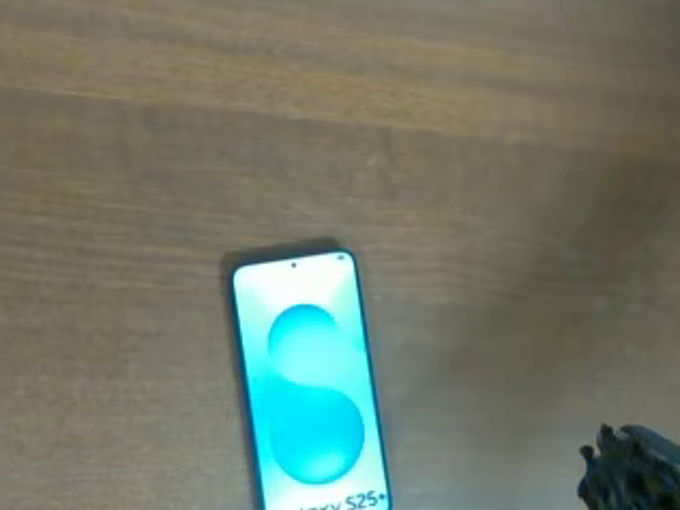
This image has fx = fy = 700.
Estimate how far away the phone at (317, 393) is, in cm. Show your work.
Actual size: about 7.3 cm
Endpoints: (248, 404), (373, 386)
Apparent size = sqrt((373 - 248)^2 + (404 - 386)^2) = 126 px
Depth = focal length * actual size / apparent size = 700 * 7.3 / 126 = 40.6 cm
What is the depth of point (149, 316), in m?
0.388
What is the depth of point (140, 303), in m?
0.388
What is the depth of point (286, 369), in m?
0.392
